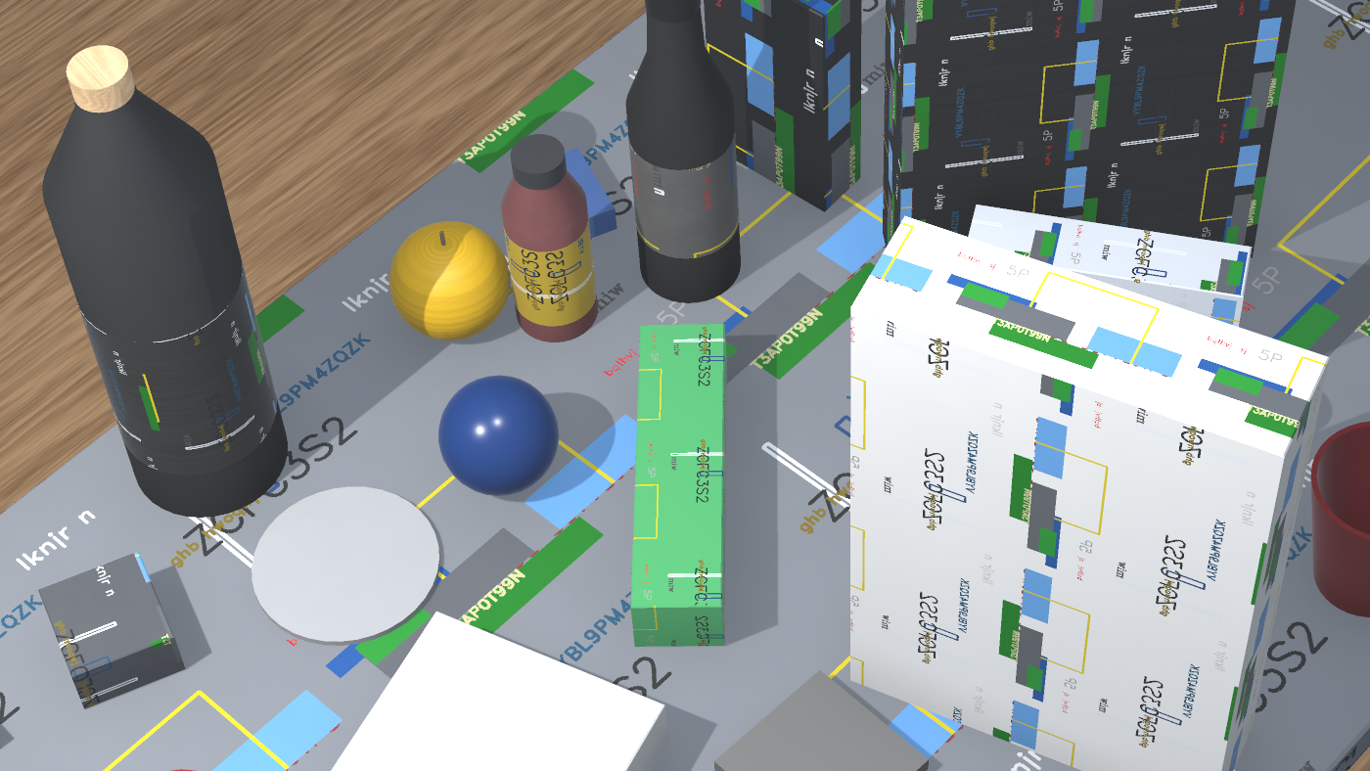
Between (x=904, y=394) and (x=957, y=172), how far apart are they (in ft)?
1.042

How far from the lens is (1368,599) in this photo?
1493mm

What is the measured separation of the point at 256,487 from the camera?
158.6 cm

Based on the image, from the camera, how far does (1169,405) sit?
3.991 feet

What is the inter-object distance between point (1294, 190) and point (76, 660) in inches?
30.00

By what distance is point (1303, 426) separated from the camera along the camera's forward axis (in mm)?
1226

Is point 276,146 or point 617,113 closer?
point 617,113

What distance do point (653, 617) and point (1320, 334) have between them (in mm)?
433

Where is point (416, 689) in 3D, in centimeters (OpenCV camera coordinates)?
(-13.9, 15.7, 146.7)

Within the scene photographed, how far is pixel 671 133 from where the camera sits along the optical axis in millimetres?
1557

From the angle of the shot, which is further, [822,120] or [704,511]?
[822,120]

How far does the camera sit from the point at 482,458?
1540 mm

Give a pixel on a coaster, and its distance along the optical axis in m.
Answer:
(345, 566), 1.557 m

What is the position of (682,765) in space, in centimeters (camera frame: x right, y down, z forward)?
(-0.1, 19.7, 147.3)

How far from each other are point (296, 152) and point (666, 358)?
1.123 meters

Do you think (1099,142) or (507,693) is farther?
(1099,142)

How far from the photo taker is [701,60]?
1540mm

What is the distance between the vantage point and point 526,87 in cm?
267.8
